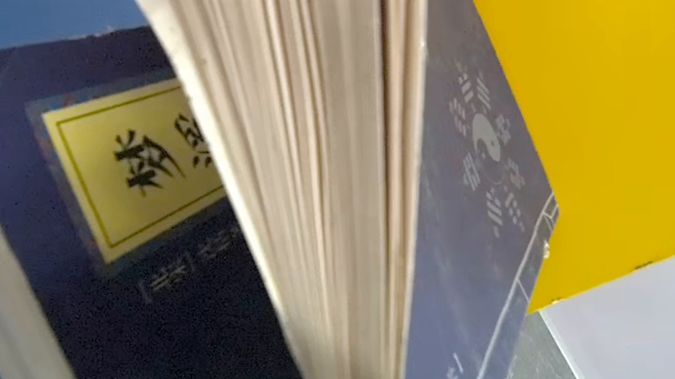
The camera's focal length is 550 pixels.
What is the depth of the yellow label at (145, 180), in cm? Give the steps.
Physical size ≈ 3.0 cm
Opposite edges: (107, 96), (168, 228)
Size in the image = √((168 - 107)² + (228 - 96)²) = 145 px
Distance from the camera = focal length · physical size / size in the image = 550 · 3.0 / 145 = 11.4 cm
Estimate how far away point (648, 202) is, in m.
0.21
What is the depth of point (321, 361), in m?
0.07
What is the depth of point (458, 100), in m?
0.18
